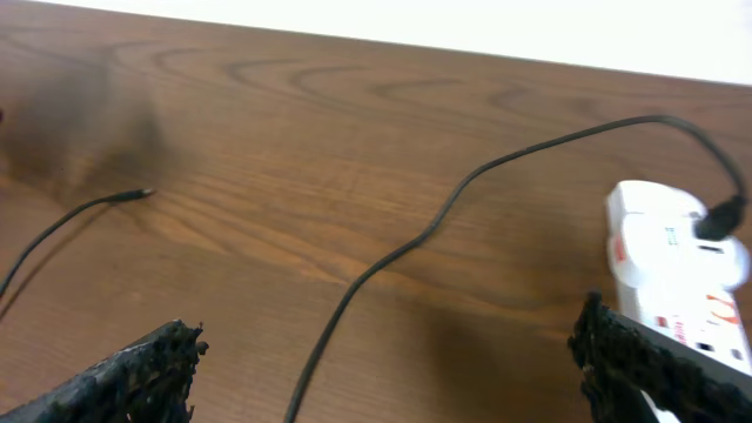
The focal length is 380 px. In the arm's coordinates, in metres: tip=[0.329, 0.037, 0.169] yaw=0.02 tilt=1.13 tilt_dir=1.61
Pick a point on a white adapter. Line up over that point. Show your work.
White adapter: at (679, 272)
Spot straight below the gripper: below the picture
Gap right in the picture ~ 0.188 m
Gap up in the picture ~ 0.091 m
Picture right, in the arm's axes = (cos(yaw), sin(yaw)) = (cos(0.02), sin(0.02)) = (1.000, 0.020)
Picture up, in the arm's axes = (-sin(yaw), cos(yaw)) = (-0.020, 1.000)
Move = gap right * picture right + gap up * picture up = 0.188 * (1.000, 0.020) + 0.091 * (-0.020, 1.000) = (0.186, 0.095) m
Target = tip + move = (0.329, 0.037) + (0.186, 0.095) = (0.515, 0.132) m
Length of the move = sqrt(0.186**2 + 0.095**2) = 0.209 m
Lined up already (within 0.02 m)? 0.209 >= 0.02, so no
